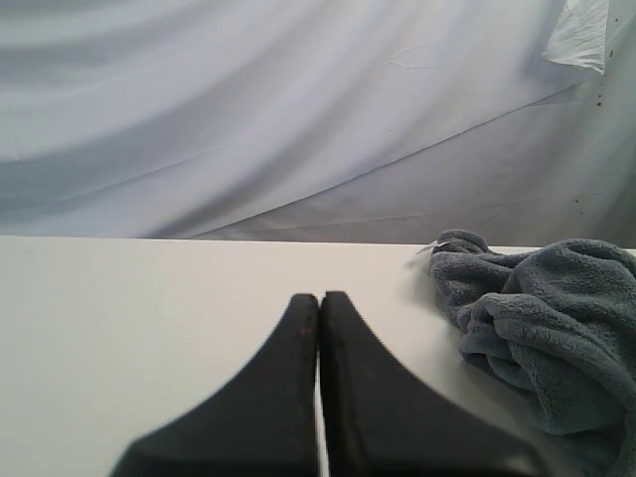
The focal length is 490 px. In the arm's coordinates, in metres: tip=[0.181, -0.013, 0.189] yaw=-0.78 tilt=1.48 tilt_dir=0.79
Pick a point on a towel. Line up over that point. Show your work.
Towel: pixel (547, 329)
Where the gripper would land: below the picture
Offset right in the picture ≈ 0.111 m
Offset up in the picture ≈ 0.096 m
Picture right, in the arm's axes = (cos(yaw), sin(yaw)) = (cos(-0.78), sin(-0.78)) = (0.711, -0.703)
Picture up, in the arm's axes = (-sin(yaw), cos(yaw)) = (0.703, 0.711)
Move = offset right × picture right + offset up × picture up = 0.111 × (0.711, -0.703) + 0.096 × (0.703, 0.711) = (0.146, -0.010) m
New position = tip + move = (0.181, -0.013) + (0.146, -0.010) = (0.327, -0.023) m
Length of the move = √(0.146² + (-0.010)²) = 0.146 m
Lined up before the move (within 0.02 m)? 0.146 ≥ 0.02, so no
